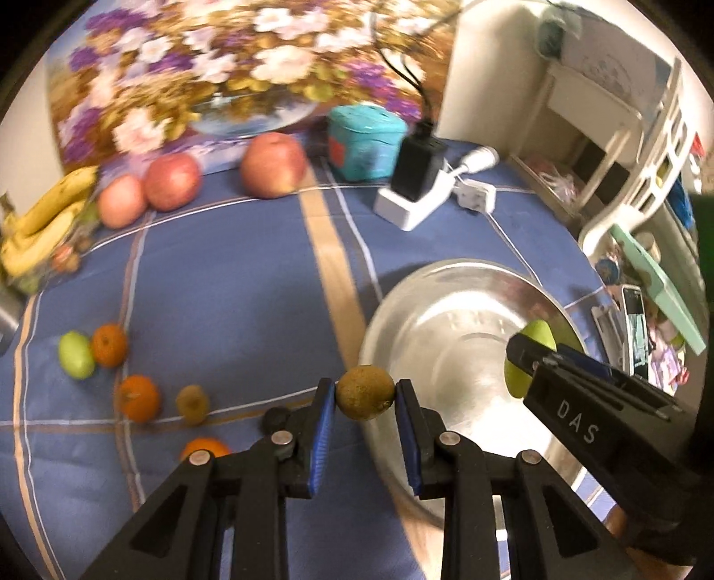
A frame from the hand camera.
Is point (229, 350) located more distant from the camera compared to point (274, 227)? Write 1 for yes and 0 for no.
0
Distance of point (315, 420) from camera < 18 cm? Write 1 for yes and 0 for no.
1
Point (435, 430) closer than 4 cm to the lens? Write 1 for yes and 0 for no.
0
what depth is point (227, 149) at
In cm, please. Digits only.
28.8
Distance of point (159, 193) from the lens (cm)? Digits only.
23.0
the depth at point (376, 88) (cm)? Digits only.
28.4
